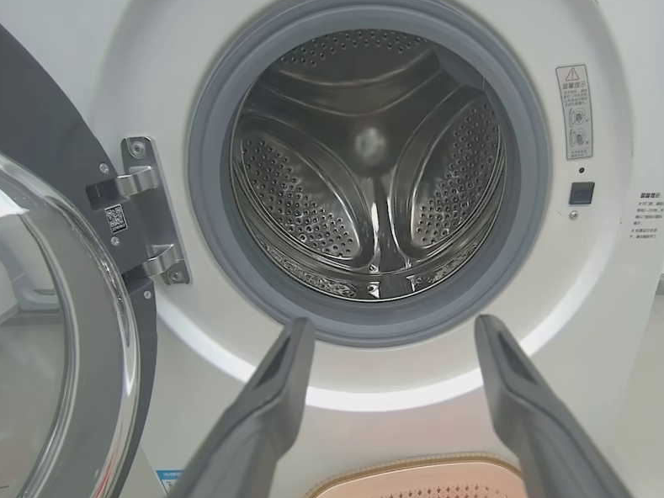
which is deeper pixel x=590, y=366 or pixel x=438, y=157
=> Pixel x=438, y=157.
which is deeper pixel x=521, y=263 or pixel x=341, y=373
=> Pixel x=341, y=373.
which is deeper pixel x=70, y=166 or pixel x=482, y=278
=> Pixel x=482, y=278.
